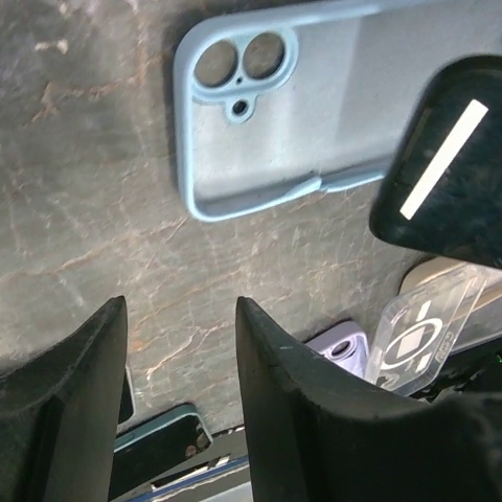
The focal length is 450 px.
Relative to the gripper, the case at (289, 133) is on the right.
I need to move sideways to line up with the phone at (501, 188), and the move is 3.7 inches to the right.
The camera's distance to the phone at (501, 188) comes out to 5.2 inches.
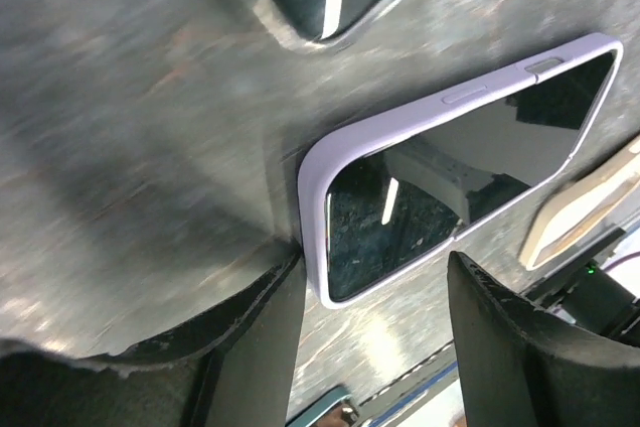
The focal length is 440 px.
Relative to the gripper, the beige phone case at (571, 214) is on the right.
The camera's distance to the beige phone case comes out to 12.0 inches.
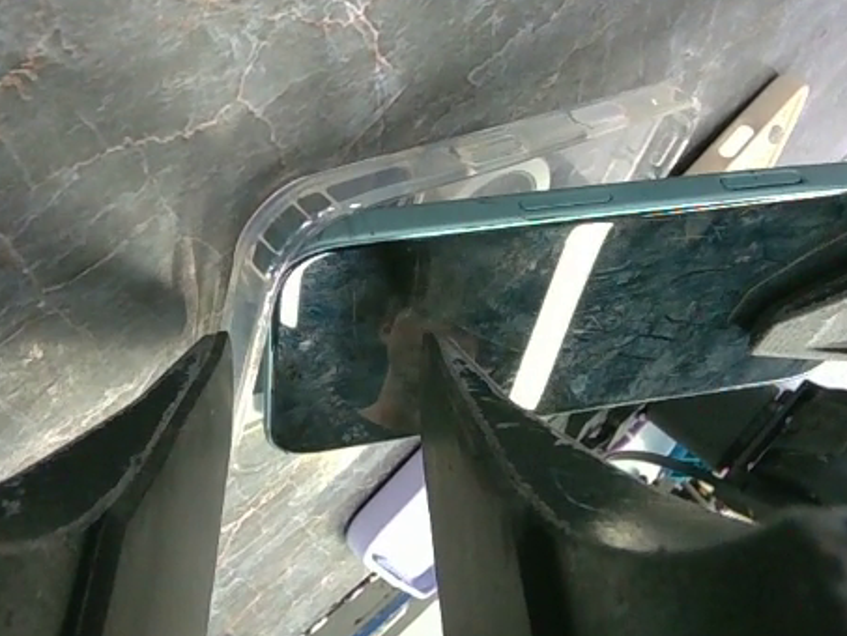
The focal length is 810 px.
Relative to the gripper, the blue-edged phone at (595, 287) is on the right.
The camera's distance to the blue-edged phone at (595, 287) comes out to 6.4 inches.
